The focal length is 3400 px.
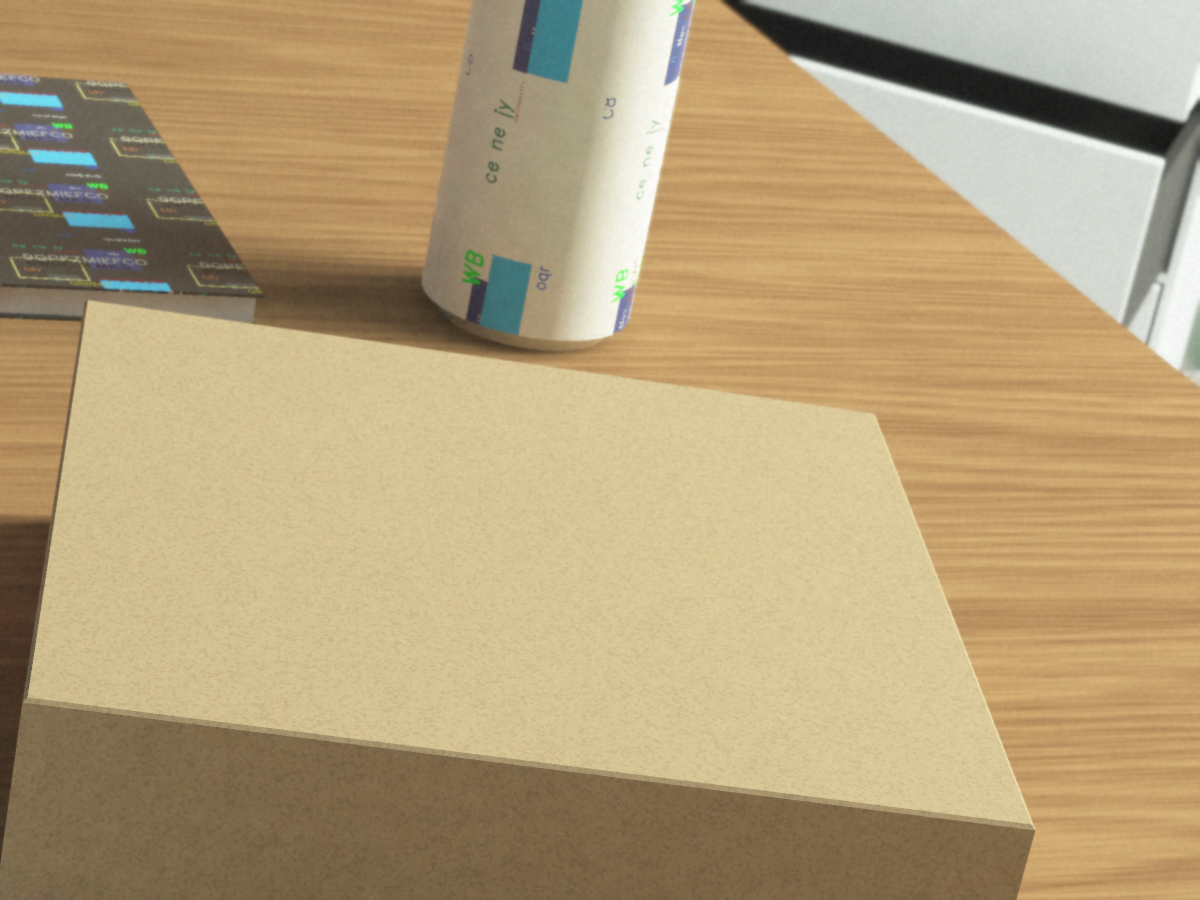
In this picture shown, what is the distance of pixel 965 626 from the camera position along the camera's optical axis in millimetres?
896

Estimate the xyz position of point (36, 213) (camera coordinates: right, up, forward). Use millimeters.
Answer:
(-168, 70, 1014)

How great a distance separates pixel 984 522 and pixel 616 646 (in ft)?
0.900

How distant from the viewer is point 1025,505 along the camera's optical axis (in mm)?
979

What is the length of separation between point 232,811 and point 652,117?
0.389 m

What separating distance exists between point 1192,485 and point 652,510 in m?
0.292

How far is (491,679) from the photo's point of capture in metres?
0.686

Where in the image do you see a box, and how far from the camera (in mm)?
(484, 640), 701 mm

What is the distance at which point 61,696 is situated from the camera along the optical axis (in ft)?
2.119

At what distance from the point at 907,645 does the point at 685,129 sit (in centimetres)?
53.4

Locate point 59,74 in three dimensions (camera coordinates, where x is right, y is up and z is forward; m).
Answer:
(-0.186, 0.129, 1.169)

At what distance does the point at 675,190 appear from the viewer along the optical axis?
3.870 feet

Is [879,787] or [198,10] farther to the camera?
[198,10]

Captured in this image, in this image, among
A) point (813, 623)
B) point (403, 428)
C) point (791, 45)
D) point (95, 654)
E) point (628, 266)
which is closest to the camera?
point (95, 654)

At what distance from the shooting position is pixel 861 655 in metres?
0.728

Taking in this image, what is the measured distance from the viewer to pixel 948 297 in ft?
3.711

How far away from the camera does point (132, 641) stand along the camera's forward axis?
0.672 metres

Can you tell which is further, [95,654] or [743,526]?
[743,526]
